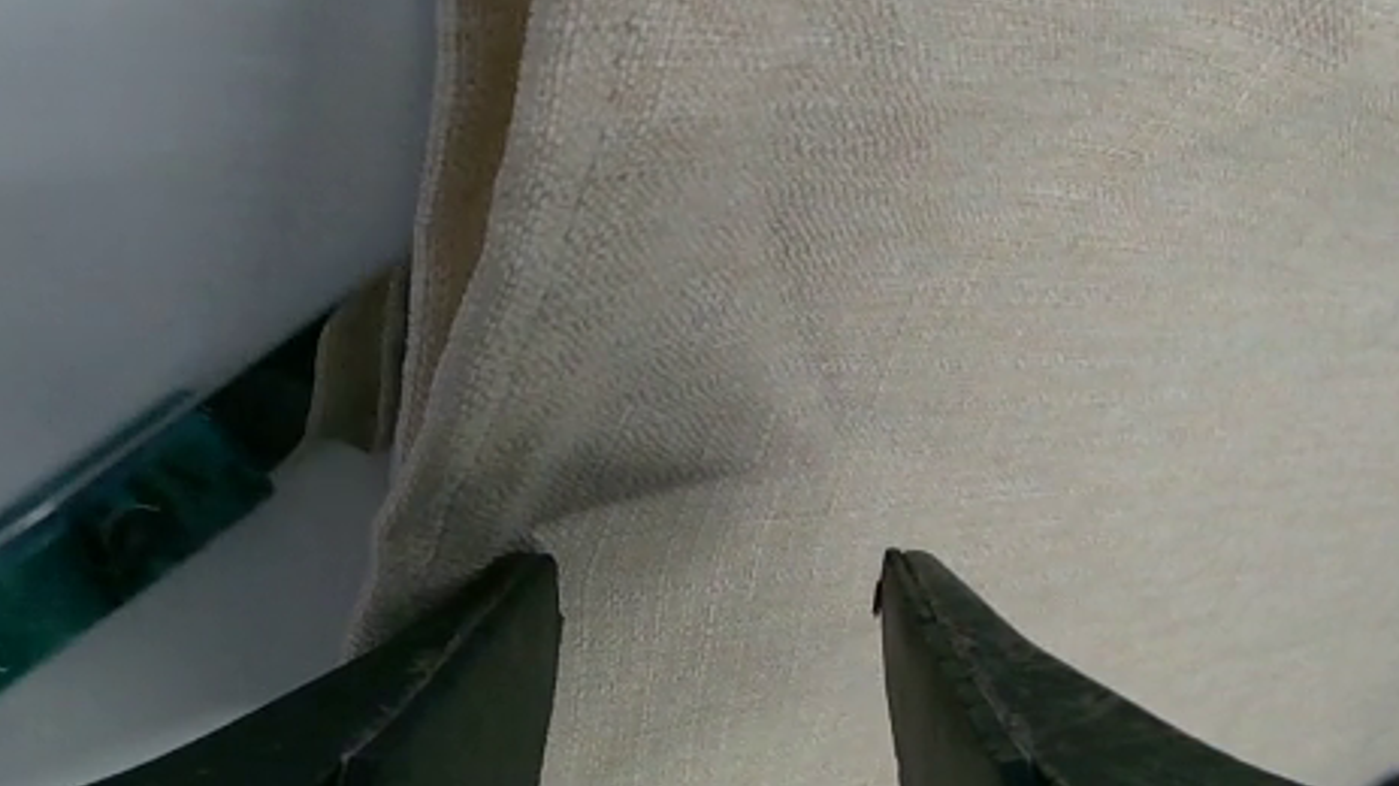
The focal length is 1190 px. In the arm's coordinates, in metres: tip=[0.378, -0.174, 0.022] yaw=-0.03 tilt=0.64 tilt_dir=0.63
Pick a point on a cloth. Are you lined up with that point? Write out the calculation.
Cloth: at (989, 149)
Where the gripper would land, going straight down: (675, 528)
Error right in the image ≈ 0.046 m
Error up in the image ≈ 0.044 m
Image right, in the arm's axes = (cos(yaw), sin(yaw)) = (cos(-0.03), sin(-0.03)) = (1.000, -0.030)
Image up, in the arm's axes = (-sin(yaw), cos(yaw)) = (0.030, 1.000)
Move = error right × image right + error up × image up = 0.046 × (1.000, -0.030) + 0.044 × (0.030, 1.000) = (0.047, 0.043) m
Target = tip + move = (0.378, -0.174) + (0.047, 0.043) = (0.425, -0.131) m
Distance to move = √(0.047² + 0.043²) = 0.064 m
Lined up (within 0.02 m)? 0.064 ≥ 0.02, so no
